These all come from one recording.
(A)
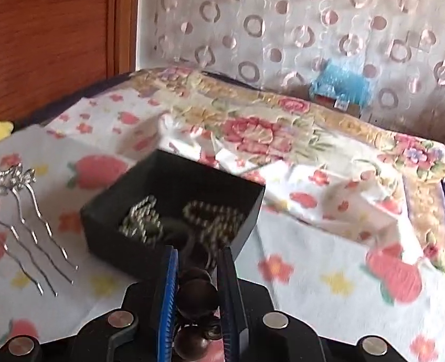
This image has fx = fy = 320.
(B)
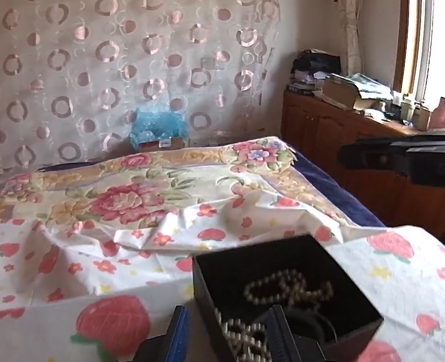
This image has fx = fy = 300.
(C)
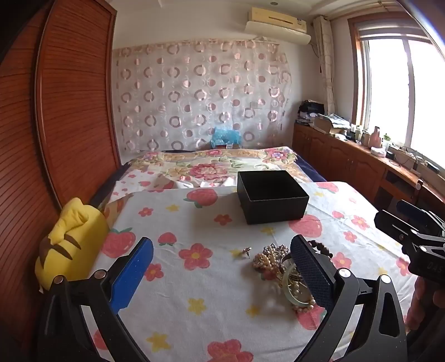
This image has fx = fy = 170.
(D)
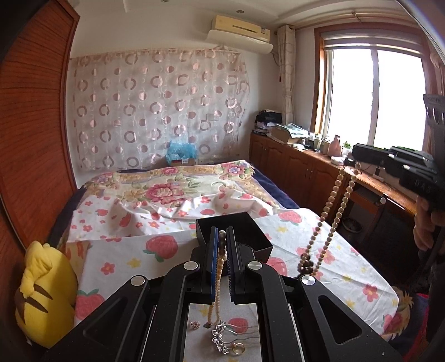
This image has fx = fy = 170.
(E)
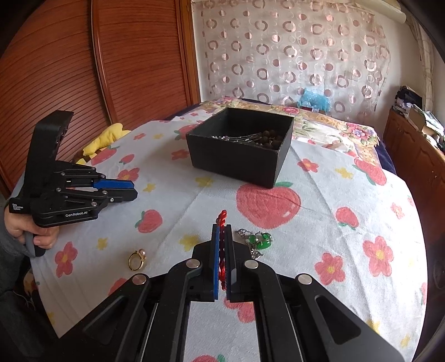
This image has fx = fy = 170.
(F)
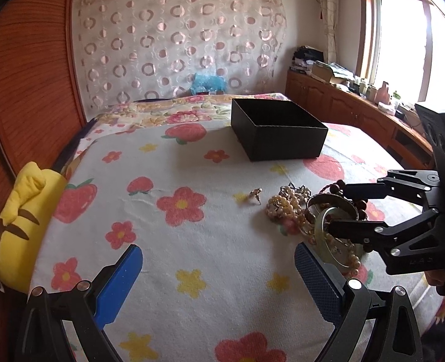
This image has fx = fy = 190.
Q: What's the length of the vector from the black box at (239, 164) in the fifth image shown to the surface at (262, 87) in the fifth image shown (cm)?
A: 201.3
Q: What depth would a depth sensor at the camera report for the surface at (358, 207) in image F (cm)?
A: 17.6
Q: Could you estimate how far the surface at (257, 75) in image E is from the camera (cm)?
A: 169.7
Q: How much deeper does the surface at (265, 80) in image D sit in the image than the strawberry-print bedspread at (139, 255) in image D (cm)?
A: 169.8
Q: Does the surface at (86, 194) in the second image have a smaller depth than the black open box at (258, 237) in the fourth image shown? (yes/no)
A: No
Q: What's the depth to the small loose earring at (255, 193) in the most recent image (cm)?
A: 21.5
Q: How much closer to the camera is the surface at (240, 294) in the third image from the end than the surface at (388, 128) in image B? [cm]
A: 131.4
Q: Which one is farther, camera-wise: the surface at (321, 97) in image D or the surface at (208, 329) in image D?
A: surface at (321, 97) in image D
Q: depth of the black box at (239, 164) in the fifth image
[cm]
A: 21.3
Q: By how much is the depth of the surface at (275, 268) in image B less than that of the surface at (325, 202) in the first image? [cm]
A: 56.0
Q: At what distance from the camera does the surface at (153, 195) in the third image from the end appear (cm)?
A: 107.7
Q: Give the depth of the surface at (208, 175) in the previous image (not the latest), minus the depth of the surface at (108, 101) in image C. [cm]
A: -68.6
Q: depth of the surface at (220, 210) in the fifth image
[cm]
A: 19.6
